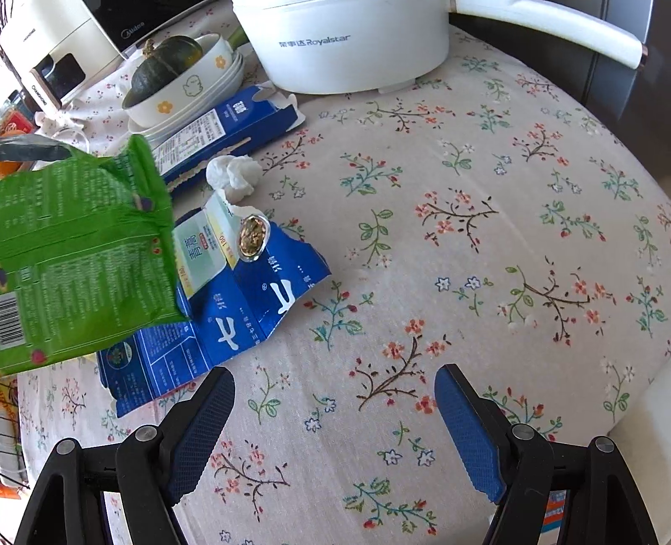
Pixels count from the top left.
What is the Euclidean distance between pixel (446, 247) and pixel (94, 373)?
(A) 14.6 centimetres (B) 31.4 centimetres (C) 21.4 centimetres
B
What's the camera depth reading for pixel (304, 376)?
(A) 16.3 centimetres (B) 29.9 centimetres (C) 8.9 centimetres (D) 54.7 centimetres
A
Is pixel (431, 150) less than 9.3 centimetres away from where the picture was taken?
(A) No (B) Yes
A
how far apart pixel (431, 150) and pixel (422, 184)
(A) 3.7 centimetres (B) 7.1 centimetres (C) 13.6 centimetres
A
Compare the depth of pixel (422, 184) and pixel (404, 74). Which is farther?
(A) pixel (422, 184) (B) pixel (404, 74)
B
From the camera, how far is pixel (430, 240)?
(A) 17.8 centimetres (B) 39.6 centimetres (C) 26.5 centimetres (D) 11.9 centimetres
A
